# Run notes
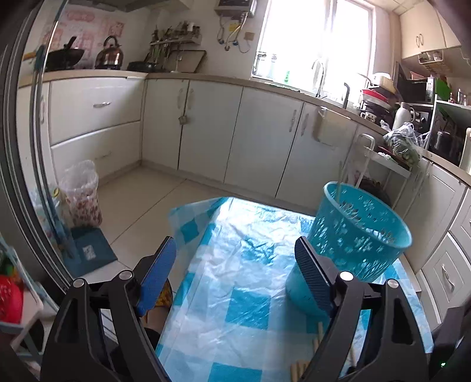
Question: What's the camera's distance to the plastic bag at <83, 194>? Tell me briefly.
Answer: Looks like 597 millimeters.

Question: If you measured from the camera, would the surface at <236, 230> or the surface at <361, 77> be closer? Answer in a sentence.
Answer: The surface at <236, 230> is nearer the lens.

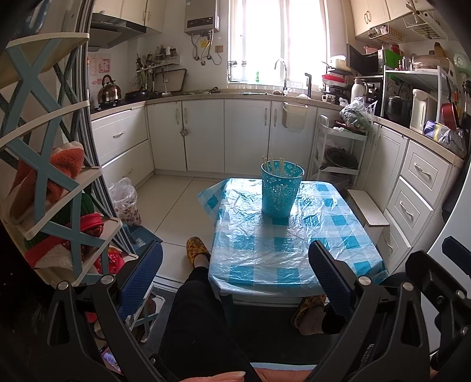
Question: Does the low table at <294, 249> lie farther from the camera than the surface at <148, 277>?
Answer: yes

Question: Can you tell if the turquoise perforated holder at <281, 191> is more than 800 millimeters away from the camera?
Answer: no

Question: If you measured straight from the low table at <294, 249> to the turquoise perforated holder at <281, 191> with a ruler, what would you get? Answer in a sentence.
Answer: My estimate is 179 millimeters.

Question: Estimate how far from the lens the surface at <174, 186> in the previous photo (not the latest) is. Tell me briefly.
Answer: Estimated at 1268 millimeters.

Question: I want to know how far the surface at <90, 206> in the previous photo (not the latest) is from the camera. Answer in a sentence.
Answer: I'd say 664 millimeters.

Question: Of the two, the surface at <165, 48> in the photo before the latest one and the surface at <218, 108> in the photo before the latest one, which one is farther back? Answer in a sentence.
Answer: The surface at <165, 48> in the photo before the latest one is further away.

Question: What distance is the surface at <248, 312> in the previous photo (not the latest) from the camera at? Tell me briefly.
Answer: Somewhere near 195 millimeters.

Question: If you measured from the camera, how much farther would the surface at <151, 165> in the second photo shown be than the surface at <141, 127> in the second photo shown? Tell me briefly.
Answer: Looks like 254 millimeters.

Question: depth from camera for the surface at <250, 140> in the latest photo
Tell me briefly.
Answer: Roughly 1503 millimeters from the viewpoint.

